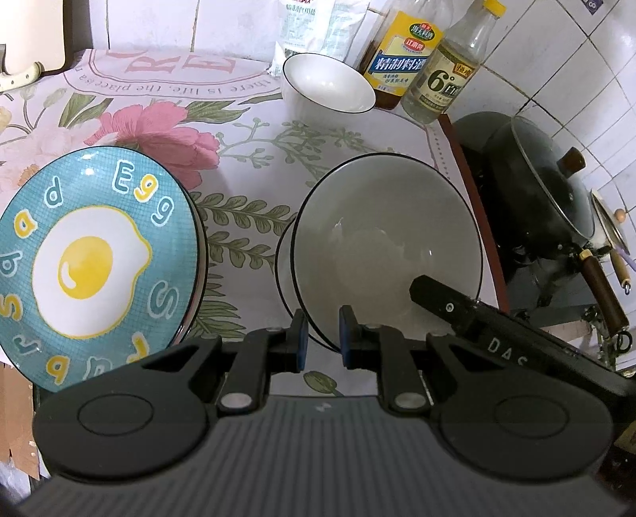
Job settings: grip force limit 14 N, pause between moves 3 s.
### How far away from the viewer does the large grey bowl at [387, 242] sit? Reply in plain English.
Maybe 7.9 inches.

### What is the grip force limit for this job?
The grip force limit is 14 N.

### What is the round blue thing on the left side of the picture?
It is a blue plate with a fried egg design and lettering around it.

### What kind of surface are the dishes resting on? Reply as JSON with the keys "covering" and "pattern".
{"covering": "tablecloth", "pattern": "flowers and leaves"}

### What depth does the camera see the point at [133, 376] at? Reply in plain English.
Around 2.4 inches.

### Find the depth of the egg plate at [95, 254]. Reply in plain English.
Its depth is about 7.4 inches.

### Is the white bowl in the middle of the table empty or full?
The white bowl in the middle is empty.

